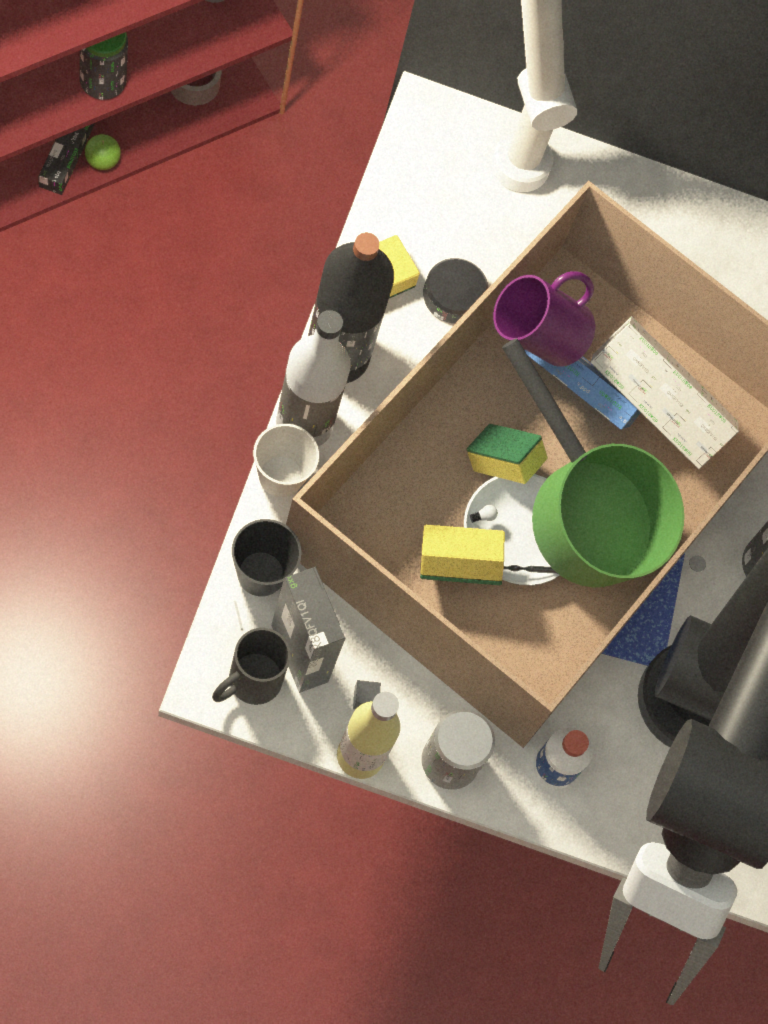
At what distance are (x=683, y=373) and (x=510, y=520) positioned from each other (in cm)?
29.2

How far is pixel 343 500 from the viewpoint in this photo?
276.0 centimetres

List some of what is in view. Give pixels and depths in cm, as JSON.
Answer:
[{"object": "block", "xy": [365, 692], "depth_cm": 264.4}, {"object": "box", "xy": [665, 392], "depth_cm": 273.6}]

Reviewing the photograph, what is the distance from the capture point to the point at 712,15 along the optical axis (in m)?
2.687

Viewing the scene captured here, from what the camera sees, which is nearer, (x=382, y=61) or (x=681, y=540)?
(x=681, y=540)

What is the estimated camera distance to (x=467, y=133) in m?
2.985

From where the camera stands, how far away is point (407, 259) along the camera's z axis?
2855mm

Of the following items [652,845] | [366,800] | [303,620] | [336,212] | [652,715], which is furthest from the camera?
[336,212]

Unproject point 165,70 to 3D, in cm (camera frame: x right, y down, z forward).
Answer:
(-37.2, -75.2, 364.6)

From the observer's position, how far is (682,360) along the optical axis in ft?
9.512

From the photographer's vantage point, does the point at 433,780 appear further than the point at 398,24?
No

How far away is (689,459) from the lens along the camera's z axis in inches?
108.32

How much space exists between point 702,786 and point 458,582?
2.486ft

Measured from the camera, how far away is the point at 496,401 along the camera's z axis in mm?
2840

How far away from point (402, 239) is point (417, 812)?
104.8 cm

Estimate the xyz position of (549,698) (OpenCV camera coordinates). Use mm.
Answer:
(209, 235, 2702)

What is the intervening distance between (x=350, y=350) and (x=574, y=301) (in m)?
0.290

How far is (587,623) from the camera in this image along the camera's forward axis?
2.745 metres
